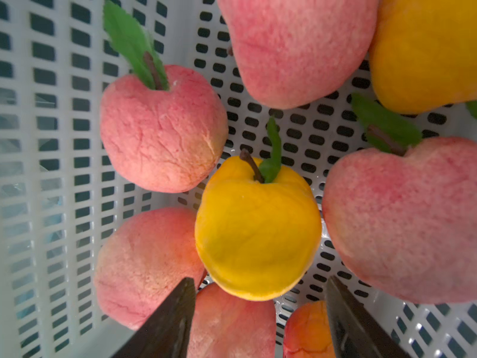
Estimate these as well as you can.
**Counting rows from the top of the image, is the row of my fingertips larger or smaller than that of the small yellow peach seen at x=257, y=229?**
larger

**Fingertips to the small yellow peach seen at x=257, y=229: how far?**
~31 mm

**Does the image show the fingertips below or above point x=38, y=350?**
above

